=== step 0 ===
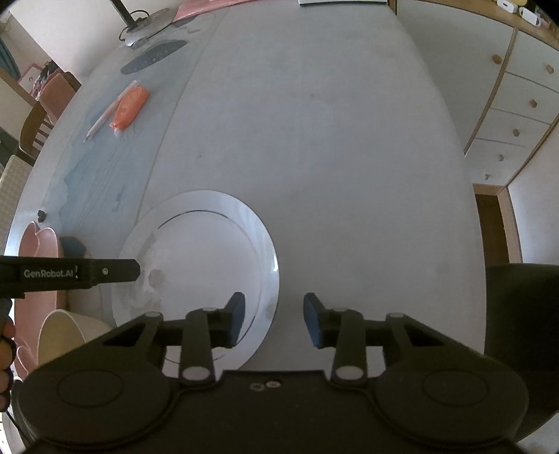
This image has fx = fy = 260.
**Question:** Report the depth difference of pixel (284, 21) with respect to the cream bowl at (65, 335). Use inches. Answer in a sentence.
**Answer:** The depth of pixel (284, 21) exceeds that of the cream bowl at (65, 335) by 5.8 in.

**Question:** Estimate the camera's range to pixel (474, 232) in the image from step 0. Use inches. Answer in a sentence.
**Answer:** The camera is separated from pixel (474, 232) in the image from step 0 by 6.3 in.

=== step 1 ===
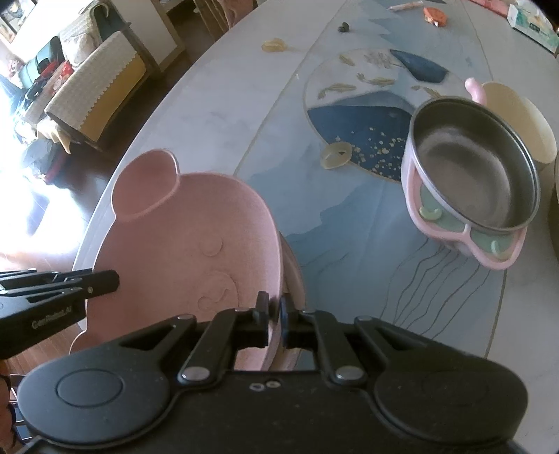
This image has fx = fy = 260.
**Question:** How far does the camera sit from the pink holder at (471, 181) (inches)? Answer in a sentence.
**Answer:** The image puts the pink holder at (471, 181) at a depth of 7.2 in.

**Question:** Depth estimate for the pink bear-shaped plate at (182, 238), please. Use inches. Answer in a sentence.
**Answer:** The pink bear-shaped plate at (182, 238) appears at a camera distance of 7.9 in.

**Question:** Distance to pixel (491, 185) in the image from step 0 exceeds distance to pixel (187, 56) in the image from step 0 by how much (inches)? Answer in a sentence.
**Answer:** Measured from the camera, pixel (491, 185) in the image from step 0 sits behind pixel (187, 56) in the image from step 0 by 16.8 in.

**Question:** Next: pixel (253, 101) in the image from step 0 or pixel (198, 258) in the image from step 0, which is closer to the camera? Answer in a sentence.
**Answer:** Checking pixel (253, 101) in the image from step 0 against pixel (198, 258) in the image from step 0, the one with less depth is pixel (198, 258) in the image from step 0.

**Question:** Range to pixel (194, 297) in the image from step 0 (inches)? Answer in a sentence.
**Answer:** The estimated depth of pixel (194, 297) in the image from step 0 from the camera is 7.8 in.

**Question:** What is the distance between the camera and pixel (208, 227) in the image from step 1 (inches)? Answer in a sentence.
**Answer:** The depth of pixel (208, 227) in the image from step 1 is 7.7 in.

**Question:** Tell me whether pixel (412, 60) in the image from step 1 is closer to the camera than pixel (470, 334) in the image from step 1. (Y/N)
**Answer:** N

